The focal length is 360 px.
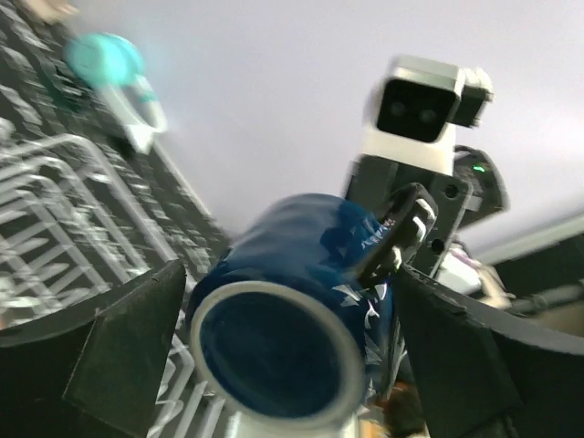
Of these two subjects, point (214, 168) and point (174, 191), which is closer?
point (174, 191)

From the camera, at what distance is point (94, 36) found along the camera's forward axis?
0.542 meters

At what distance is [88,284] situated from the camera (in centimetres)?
42.6

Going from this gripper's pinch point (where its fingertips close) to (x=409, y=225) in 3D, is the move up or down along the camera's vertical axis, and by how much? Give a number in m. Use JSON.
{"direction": "up", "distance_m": 0.018}

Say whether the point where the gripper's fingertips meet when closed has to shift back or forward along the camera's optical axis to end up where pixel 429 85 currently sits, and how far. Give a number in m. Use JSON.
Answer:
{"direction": "forward", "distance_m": 0.052}

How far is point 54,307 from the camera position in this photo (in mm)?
378

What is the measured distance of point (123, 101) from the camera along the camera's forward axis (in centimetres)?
56.4

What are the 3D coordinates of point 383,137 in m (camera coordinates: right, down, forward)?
(0.060, -0.057, 0.238)

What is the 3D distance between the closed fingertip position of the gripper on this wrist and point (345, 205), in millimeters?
42

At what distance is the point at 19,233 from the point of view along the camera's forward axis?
37.8 cm

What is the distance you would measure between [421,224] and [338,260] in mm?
34

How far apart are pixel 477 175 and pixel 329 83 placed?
48.1 centimetres

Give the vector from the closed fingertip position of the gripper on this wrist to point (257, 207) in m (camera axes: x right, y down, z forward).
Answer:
(-0.080, -0.053, 0.677)

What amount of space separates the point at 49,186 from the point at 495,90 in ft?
2.491

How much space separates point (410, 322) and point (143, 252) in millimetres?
488

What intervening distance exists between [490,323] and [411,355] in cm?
4.9

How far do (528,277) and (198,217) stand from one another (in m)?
0.830

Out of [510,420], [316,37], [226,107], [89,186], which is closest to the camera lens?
[510,420]

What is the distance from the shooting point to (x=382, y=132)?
23.8 cm

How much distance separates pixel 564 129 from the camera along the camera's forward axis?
0.698 m

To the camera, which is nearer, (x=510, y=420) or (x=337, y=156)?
(x=510, y=420)

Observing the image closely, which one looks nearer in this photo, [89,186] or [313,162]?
[89,186]

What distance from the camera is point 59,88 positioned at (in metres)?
0.520

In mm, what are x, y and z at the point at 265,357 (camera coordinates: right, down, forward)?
(-12, 55, 145)

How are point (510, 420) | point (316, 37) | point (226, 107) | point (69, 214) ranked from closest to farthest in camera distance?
point (510, 420), point (69, 214), point (316, 37), point (226, 107)

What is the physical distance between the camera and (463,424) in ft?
0.285

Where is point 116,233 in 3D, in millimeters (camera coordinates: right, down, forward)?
(-250, 15, 500)
